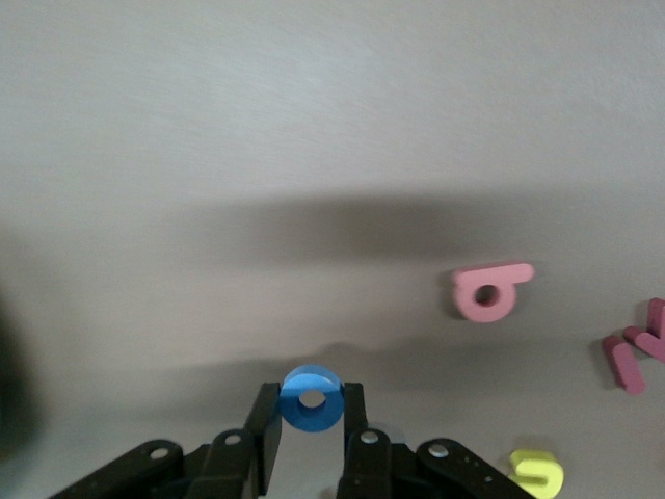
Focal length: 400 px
How far from the camera would you say the point at x=595, y=132 is? Reply in plain English.
=> The point at x=595, y=132 appears at a camera distance of 16.7 cm.
Give me the direct distance from the point at x=391, y=338 to the point at x=100, y=279. Reply in plain English.
=> distance from the point at x=391, y=338 to the point at x=100, y=279 is roughly 13.7 cm
Can you measure the point at x=260, y=193 to the point at x=557, y=392? Reply in plain English.
=> Taking depth into account, the point at x=260, y=193 and the point at x=557, y=392 are 17.0 cm apart.
depth of the point at x=557, y=392
Reply in plain English.
=> From the lens, the point at x=557, y=392 is about 19.5 cm away.
